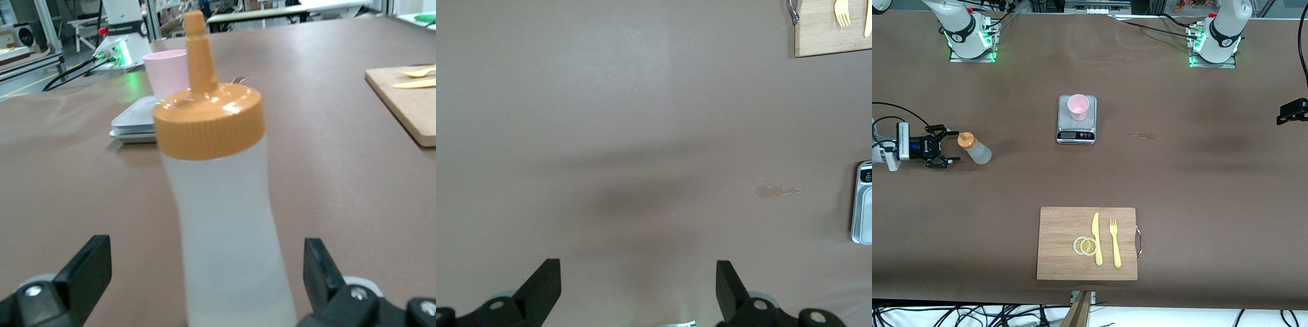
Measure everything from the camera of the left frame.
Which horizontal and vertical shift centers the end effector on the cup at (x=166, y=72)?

Left by 8.6 cm / up by 9.9 cm

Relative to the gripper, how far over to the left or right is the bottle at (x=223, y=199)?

Right by 0.7 cm

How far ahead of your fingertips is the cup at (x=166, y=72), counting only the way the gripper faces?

35.6 cm

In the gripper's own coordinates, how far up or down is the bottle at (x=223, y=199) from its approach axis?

Up by 2.8 cm

